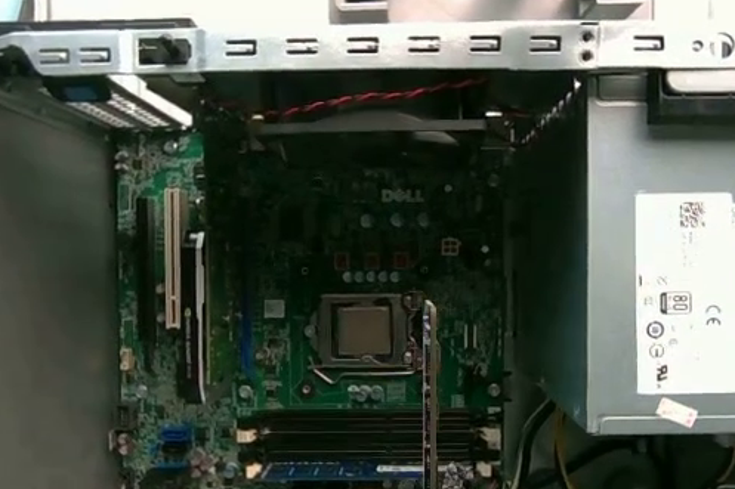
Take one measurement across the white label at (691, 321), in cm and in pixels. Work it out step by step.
True size ≈ 7.7 cm
Opposite edges: (691, 194), (691, 393)
Size in the image = 393 − 194 = 199 px
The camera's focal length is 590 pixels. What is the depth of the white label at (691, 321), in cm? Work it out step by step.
Depth = focal length × true size ÷ size in the image = 590 × 7.7 ÷ 199 = 22.8 cm
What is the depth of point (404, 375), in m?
0.370
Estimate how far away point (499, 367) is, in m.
0.370
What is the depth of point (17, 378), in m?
0.280
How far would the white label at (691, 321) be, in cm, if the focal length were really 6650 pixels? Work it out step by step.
Depth = focal length × true size ÷ size in the image = 6650 × 7.7 ÷ 199 = 257.3 cm
